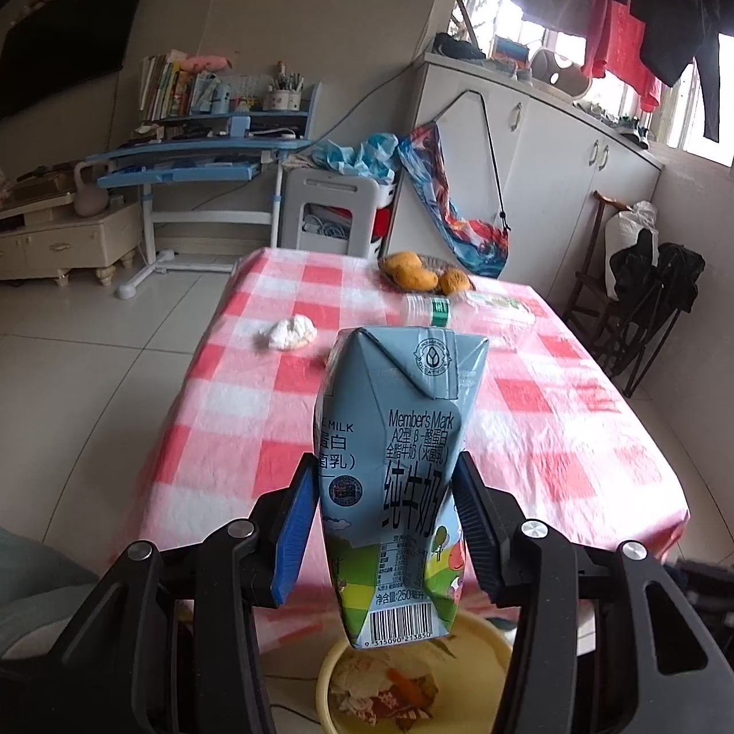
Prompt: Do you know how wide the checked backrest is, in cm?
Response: not in this picture

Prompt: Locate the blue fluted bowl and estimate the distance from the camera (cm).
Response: not visible

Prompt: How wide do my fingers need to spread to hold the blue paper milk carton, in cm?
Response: approximately 4.2 cm

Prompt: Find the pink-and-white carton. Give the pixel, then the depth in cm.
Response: can't see any pink-and-white carton

